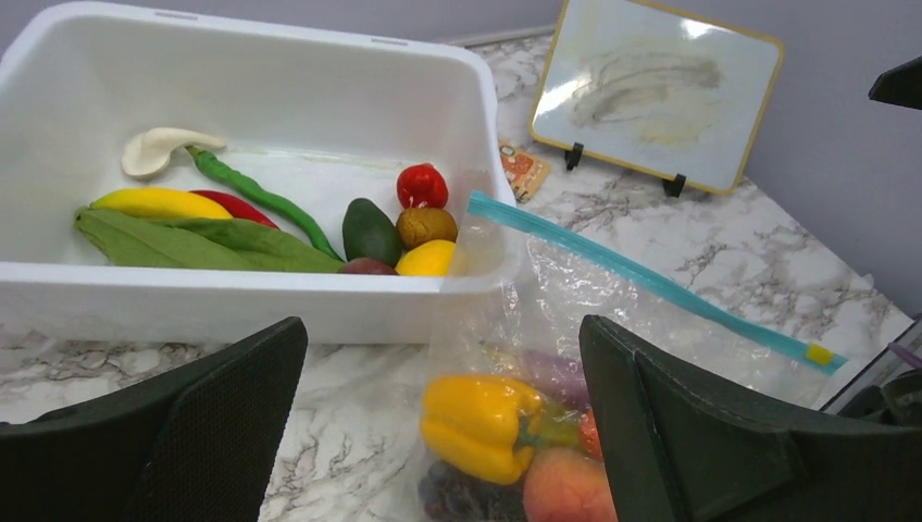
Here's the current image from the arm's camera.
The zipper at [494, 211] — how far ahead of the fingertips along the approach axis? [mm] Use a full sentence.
Moving straight along its axis, the tool tip reaches the level of the zipper at [494, 211] after 145 mm.
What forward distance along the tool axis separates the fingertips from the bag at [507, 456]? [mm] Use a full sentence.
To be level with the bag at [507, 456], the gripper must still advance 20 mm.
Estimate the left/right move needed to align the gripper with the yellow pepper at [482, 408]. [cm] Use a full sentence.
The side-to-side move that centers the gripper on the yellow pepper at [482, 408] is 1.9 cm to the right.
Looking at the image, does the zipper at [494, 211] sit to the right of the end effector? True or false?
True.
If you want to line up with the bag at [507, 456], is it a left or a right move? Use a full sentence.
To center on the bag at [507, 456], the arm must translate right.
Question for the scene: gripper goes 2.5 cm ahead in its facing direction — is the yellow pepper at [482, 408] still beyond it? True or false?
True.
